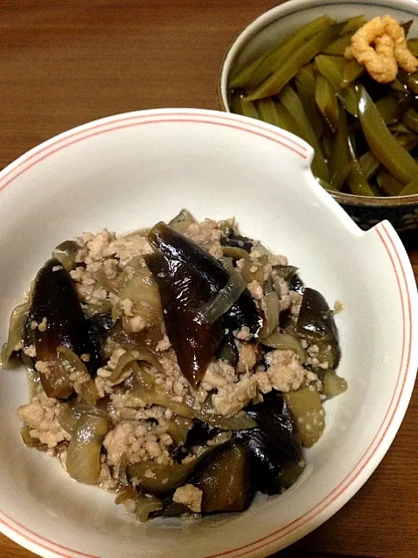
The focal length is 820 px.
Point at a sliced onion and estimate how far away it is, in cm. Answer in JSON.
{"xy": [191, 411], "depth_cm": 32.4}
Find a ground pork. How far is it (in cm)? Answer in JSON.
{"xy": [43, 419], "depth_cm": 33.4}
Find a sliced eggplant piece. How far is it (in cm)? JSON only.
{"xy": [58, 326], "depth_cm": 33.2}
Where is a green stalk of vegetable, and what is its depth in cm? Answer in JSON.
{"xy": [294, 63], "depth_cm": 41.1}
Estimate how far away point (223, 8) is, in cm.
49.9
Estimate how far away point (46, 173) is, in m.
0.364
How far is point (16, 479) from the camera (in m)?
0.317
